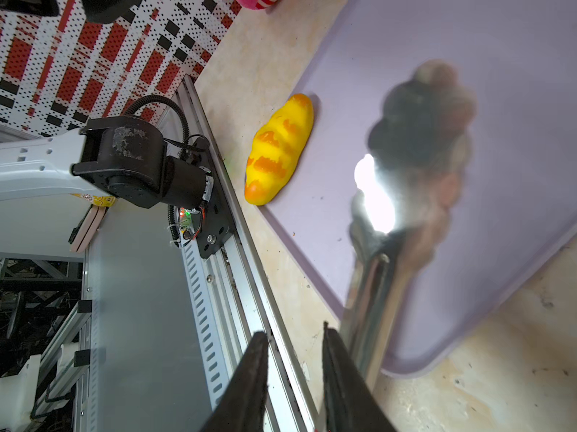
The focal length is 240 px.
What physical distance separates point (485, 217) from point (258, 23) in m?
0.42

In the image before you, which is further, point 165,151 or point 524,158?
point 165,151

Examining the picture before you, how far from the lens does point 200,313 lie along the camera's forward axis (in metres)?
0.33

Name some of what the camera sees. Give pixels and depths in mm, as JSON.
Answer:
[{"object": "lilac tray", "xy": [526, 111], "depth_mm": 156}]

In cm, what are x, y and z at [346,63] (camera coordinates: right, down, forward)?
(6.3, -15.5, 26.1)

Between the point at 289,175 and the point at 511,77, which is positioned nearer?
the point at 511,77

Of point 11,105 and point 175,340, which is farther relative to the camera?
point 11,105

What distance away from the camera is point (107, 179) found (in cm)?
27.1

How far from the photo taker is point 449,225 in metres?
0.17

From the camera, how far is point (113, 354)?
1.554 ft

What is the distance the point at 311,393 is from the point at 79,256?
92.1 centimetres

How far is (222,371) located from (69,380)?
0.52m

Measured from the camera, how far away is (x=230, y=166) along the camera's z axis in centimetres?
36.6

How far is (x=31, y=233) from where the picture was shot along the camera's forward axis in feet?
2.27

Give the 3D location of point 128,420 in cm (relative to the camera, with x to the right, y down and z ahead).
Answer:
(-24.6, 29.6, 38.9)

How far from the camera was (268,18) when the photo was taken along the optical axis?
1.258 feet

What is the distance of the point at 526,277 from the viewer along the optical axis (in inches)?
5.42

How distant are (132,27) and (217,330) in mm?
527
